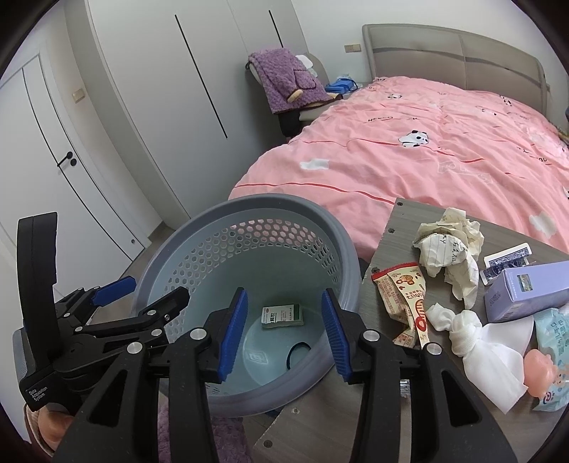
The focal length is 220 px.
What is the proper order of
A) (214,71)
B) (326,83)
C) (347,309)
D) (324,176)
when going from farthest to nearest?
1. (326,83)
2. (214,71)
3. (324,176)
4. (347,309)

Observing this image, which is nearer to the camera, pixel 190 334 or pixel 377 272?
pixel 190 334

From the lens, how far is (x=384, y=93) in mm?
1017

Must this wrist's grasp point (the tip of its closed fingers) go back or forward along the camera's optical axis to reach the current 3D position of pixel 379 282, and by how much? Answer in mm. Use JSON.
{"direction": "forward", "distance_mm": 49}

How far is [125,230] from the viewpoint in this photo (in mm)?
1347

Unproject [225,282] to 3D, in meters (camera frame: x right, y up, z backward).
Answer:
(-0.102, -0.075, -0.360)

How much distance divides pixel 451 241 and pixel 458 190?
287 millimetres

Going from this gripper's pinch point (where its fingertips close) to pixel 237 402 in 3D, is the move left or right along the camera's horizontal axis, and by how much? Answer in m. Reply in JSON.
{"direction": "left", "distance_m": 0.035}

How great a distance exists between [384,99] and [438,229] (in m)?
1.11

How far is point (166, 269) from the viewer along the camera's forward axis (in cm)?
27.3

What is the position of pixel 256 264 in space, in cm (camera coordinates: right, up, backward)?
(-4.8, -4.4, -36.6)

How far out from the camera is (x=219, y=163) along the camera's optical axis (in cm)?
131.2

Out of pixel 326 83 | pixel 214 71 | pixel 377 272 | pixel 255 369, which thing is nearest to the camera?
pixel 377 272

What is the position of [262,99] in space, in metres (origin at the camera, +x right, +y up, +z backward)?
(-0.176, 1.063, -1.420)

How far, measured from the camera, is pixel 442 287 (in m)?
0.16

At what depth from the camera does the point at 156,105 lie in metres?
0.84

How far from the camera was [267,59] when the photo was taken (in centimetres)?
101.0

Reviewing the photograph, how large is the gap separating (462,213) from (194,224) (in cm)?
32.6

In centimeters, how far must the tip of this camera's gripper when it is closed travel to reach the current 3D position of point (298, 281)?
24.6

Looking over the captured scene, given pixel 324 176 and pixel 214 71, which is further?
pixel 214 71

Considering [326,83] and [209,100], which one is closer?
[209,100]

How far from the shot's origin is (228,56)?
1061mm

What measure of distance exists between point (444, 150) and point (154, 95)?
4.185 feet

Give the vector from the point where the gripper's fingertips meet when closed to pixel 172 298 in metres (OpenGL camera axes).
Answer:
(-0.089, -0.010, -0.019)

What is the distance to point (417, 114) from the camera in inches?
24.87

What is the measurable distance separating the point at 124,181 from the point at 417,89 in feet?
7.05

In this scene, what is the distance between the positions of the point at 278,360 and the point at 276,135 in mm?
1689
